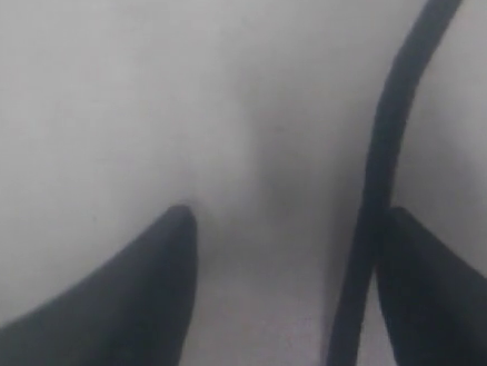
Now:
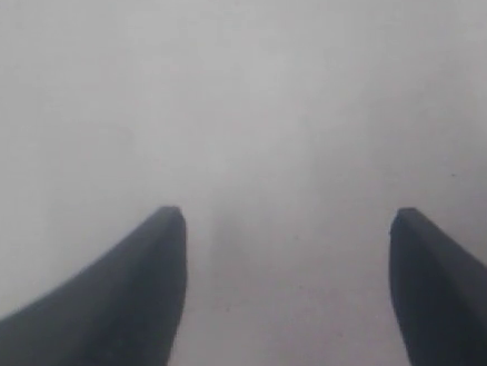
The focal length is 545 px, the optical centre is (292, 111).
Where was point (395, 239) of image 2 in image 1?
on the gripper
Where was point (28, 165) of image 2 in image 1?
out of view
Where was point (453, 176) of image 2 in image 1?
[263, 133]
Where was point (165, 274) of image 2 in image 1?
on the gripper
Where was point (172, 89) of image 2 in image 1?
out of view
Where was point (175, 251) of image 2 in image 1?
on the gripper
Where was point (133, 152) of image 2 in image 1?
out of view
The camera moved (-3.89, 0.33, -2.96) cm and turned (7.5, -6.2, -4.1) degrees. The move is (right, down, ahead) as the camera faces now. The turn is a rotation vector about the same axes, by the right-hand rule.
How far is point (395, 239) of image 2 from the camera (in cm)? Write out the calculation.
In image 1: it moves with the camera, so can't triangulate
Estimated depth ≈ 11.5 cm
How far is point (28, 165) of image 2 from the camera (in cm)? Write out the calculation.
In image 1: out of view, so can't triangulate
Estimated depth ≈ 16.4 cm
